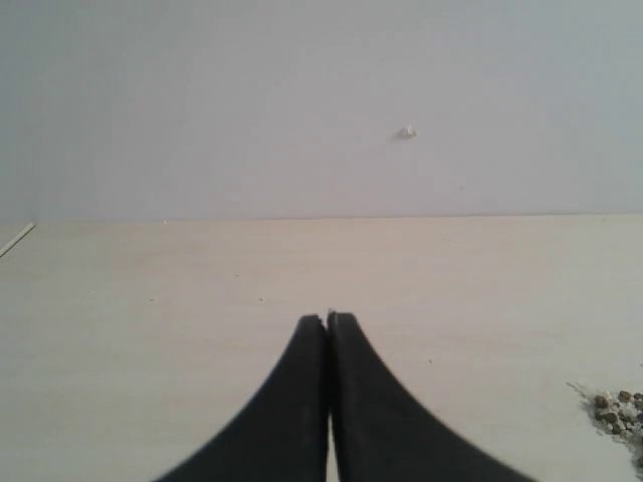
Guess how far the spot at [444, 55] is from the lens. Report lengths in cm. 60.0cm
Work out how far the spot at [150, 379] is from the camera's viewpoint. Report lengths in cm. 42.2cm
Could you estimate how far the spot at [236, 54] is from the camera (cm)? 59.6cm
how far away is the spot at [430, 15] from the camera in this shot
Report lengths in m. 0.576m
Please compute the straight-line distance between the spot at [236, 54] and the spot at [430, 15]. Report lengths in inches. 9.1in
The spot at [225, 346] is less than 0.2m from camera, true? no
